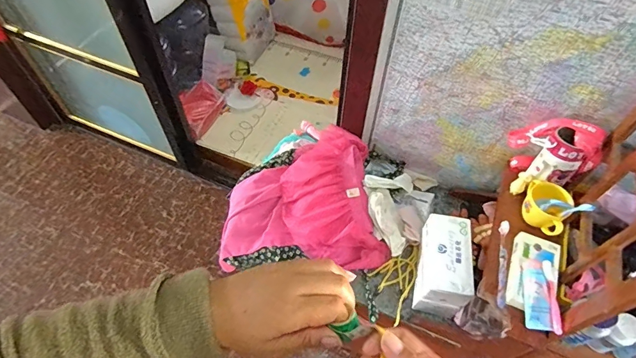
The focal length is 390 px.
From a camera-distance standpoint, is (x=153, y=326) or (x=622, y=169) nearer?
(x=153, y=326)

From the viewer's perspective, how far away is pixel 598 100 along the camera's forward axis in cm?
75.8

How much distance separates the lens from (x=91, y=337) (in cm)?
32.7

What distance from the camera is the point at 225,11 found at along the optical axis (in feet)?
6.321

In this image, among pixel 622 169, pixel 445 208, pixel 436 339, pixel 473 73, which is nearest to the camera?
pixel 622 169

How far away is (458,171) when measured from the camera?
1077 mm

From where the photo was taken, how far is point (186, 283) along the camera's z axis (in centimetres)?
34.5

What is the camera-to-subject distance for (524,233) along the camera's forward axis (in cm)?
82.4

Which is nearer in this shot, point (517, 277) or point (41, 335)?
point (41, 335)

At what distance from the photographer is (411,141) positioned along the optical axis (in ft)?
3.494

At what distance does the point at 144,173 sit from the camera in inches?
76.75

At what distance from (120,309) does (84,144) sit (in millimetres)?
2070

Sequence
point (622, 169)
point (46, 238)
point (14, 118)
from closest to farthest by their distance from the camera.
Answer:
point (622, 169)
point (46, 238)
point (14, 118)

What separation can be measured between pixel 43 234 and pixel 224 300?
185.1cm

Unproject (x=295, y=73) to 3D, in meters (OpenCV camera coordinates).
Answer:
(-0.125, -0.598, 2.194)

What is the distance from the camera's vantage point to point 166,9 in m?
1.630

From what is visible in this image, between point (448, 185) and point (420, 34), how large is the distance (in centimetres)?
48.4

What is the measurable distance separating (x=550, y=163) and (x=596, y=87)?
167 millimetres

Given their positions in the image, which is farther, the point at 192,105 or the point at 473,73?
the point at 192,105

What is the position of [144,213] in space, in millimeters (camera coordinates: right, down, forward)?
(-813, 161, 1823)

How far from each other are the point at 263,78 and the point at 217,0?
1.547 feet

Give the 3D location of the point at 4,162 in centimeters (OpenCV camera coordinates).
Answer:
(-160.6, -8.4, 199.1)

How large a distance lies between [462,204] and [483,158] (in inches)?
5.77
